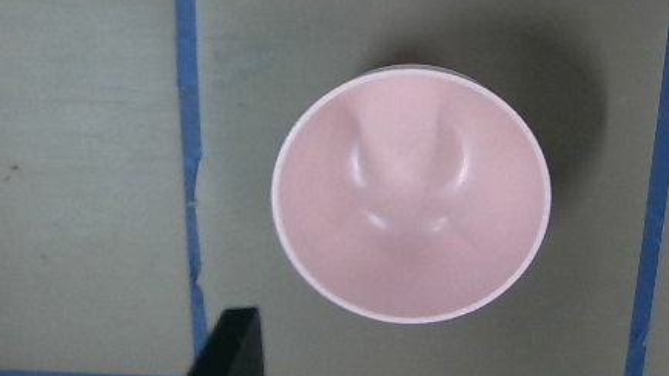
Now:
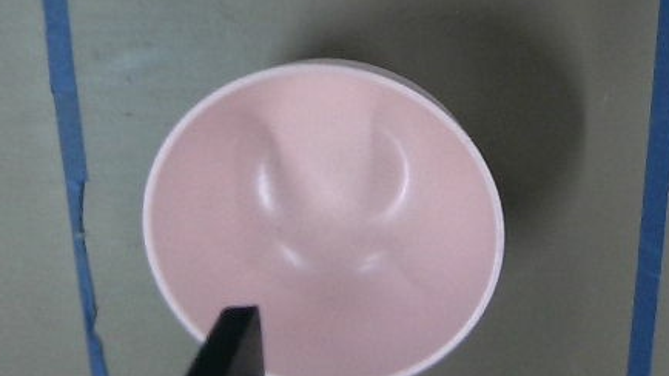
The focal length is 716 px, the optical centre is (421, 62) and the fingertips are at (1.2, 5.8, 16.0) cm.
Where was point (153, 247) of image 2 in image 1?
[278, 211]
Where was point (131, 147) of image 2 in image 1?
[240, 131]
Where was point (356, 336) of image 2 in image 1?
[425, 282]
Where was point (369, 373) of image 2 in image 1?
[436, 310]
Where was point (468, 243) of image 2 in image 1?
[518, 211]
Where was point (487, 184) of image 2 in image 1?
[540, 163]
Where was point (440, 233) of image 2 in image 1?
[493, 203]
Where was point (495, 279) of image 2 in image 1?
[540, 239]
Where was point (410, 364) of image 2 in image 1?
[469, 303]
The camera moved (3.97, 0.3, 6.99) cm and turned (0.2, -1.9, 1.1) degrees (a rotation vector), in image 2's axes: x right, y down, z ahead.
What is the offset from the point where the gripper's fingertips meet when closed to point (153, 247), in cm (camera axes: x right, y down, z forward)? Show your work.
Same point in image 1: (278, 211)
Lens distortion: small
Without the rotation = (278, 211) rotated by (-0.2, 1.9, -1.1) degrees = (305, 215)
Shift in x = 305 - 153 = 152 px
Pixels from centre = 305 - 421 = -116 px
Depth = (focal length * move right - pixels from centre * move ahead) / shift = (716 * 3.97 - (-116) * 6.99) / 152 = (2842.52 - (-810.84)) / 152 = 3653.36 / 152 = 24.0 cm
Right of the camera = (x - centre x) * depth / focal length = (153 - 421) * 24.0 / 716 = -9.0 cm
Down from the camera = (y - centre y) * depth / focal length = (247 - 62) * 24.0 / 716 = 6.2 cm
From the fingertips = (right, down, depth) - fingertips = (-9.0, 6.2, 24.0) - (1.2, 5.8, 16.0) = (-10.2, 0.4, 8.0) cm
If I closed now, would that point be between the fingertips? no
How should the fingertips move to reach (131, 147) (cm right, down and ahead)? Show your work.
Same point in image 1: (240, 131)
Lens distortion: small
Without the rotation = (240, 131) rotated by (-0.2, 1.9, -1.1) degrees = (266, 136)
Shift in x = 266 - 131 = 135 px
Pixels from centre = 266 - 421 = -155 px
Depth = (focal length * move right - pixels from centre * move ahead) / shift = (716 * 3.97 - (-155) * 6.99) / 135 = (2842.52 - (-1083.45)) / 135 = 3925.97 / 135 = 29.1 cm
Right of the camera = (x - centre x) * depth / focal length = (131 - 421) * 29.1 / 716 = -11.8 cm
Down from the camera = (y - centre y) * depth / focal length = (147 - 62) * 29.1 / 716 = 3.5 cm
From the fingertips = (right, down, depth) - fingertips = (-11.8, 3.5, 29.1) - (1.2, 5.8, 16.0) = (-13.0, -2.3, 13.1) cm
If I closed now, would that point be between the fingertips? no
